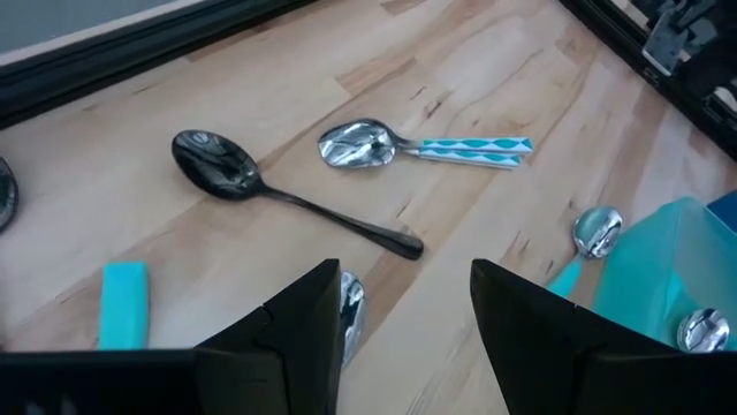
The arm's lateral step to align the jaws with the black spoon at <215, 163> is 0.101 meters left.
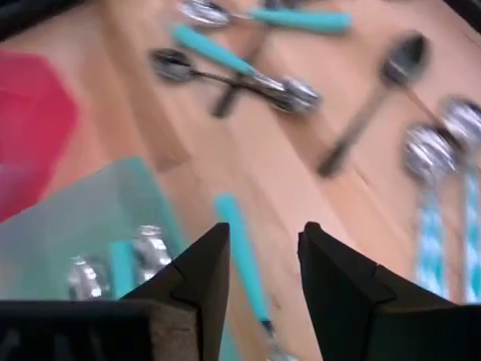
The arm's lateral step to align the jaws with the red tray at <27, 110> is 0.249 meters left.
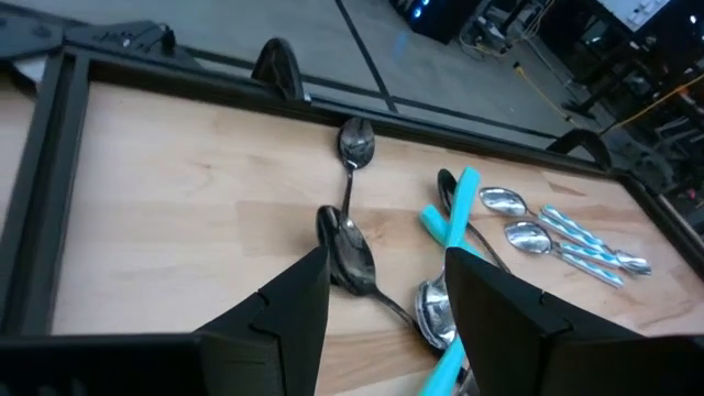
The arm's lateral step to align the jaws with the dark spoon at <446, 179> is 0.077 meters right.
